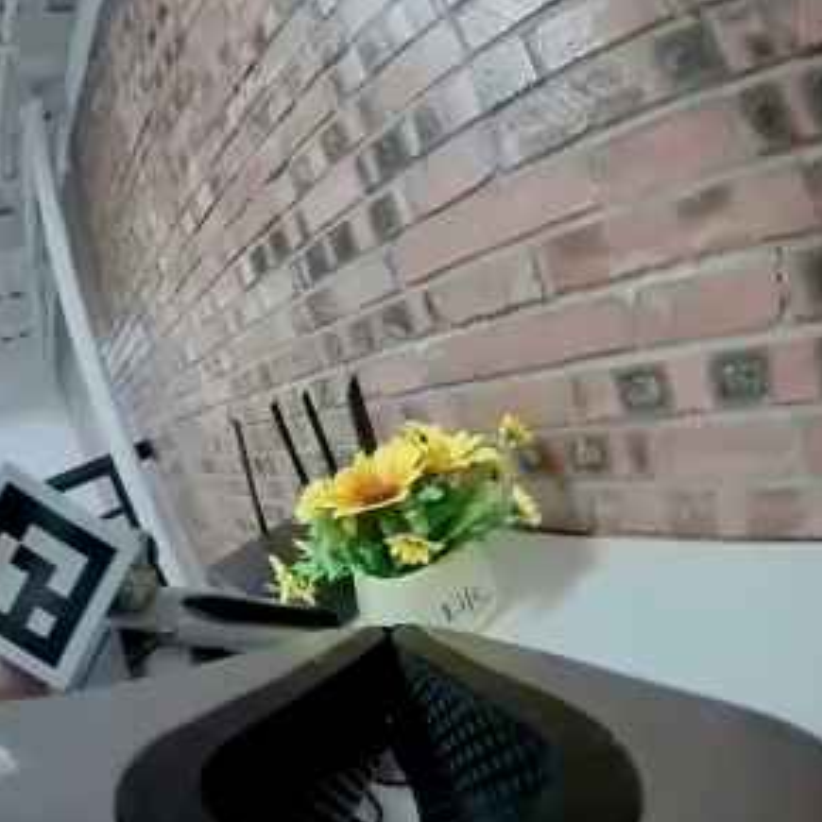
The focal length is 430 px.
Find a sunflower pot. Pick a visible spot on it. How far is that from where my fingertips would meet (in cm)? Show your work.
Where the fingertips would meet: at (365, 620), depth ≈ 10.7 cm
Sunflower pot: at (454, 590), depth ≈ 32.5 cm
Ahead = object depth - fingertip depth = 32.5 - 10.7 = 21.8 cm
Right of the fingertips ≈ 5.7 cm
Down from the fingertips ≈ 8.3 cm
Total distance = √(ahead² + right² + down²) = √(21.8² + 5.7² + 8.3²) = 24.0 cm
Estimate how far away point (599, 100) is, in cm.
27.5
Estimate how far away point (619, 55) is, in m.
0.250
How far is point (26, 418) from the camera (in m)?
4.083
